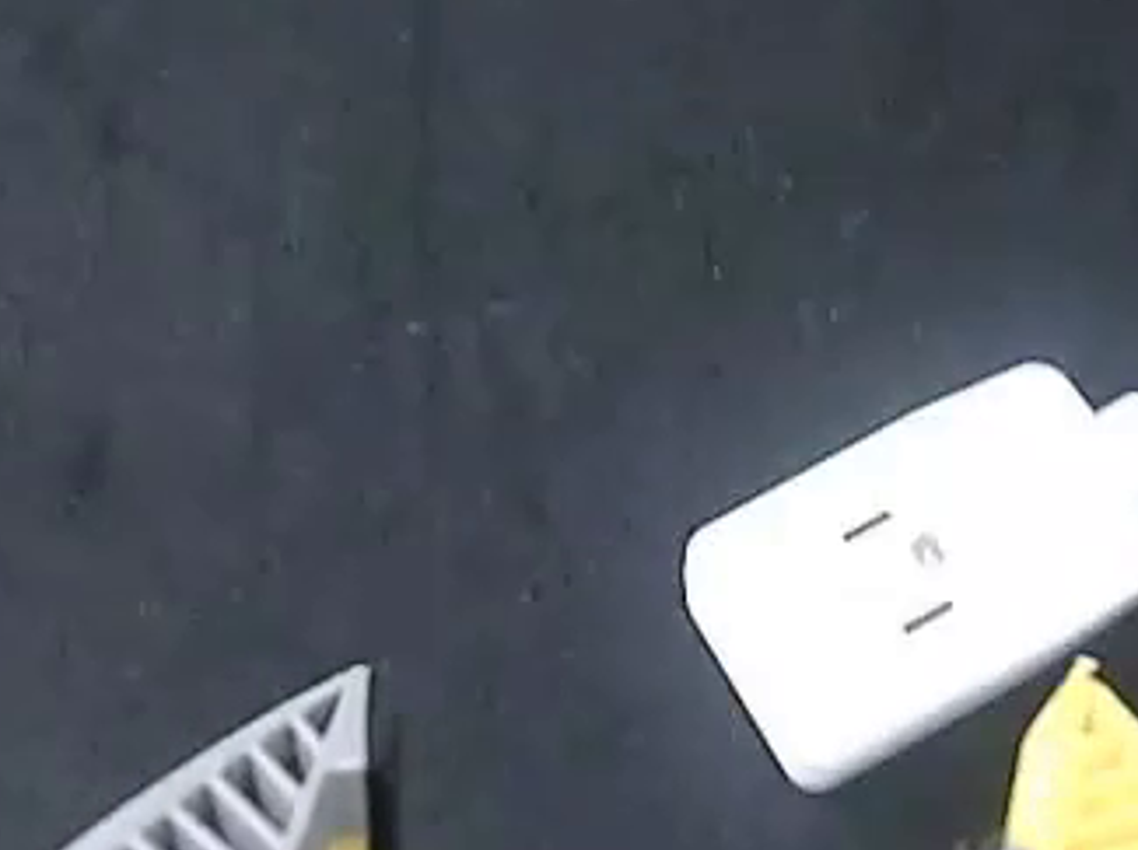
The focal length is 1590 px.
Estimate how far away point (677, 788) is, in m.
0.197
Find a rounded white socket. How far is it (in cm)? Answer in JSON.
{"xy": [926, 568], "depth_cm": 17.9}
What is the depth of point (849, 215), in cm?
21.1
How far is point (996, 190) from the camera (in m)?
0.207
